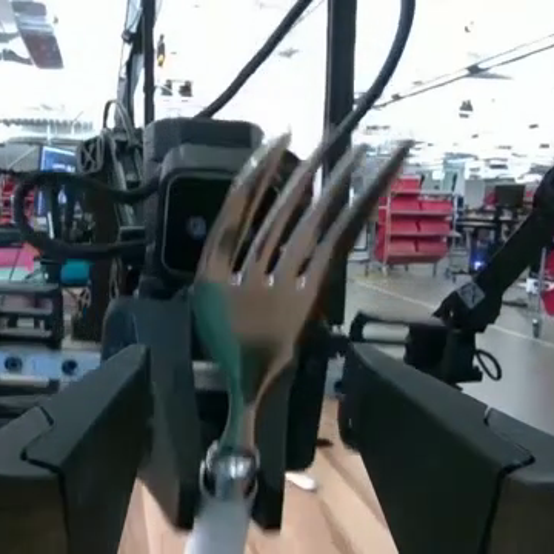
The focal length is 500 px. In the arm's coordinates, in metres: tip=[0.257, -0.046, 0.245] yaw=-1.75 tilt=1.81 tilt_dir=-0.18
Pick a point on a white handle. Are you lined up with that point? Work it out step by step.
White handle: at (225, 525)
Spot straight below the gripper: (254, 452)
Offset right in the image ≈ -0.006 m
Offset up in the image ≈ -0.004 m
Image right, in the arm's axes = (cos(yaw), sin(yaw)) = (cos(-1.75), sin(-1.75)) = (-0.178, -0.984)
Image up, in the arm's axes = (-sin(yaw), cos(yaw)) = (0.984, -0.178)
Move = offset right · image right + offset up · image up = -0.006 · (-0.178, -0.984) + (-0.004) · (0.984, -0.178) = (-0.003, 0.007) m
Goal = tip + move = (0.257, -0.046) + (-0.003, 0.007) = (0.254, -0.039) m
Distance to move = √((-0.003)² + 0.007²) = 0.008 m
Lined up (within 0.02 m)? 0.008 < 0.02, so yes
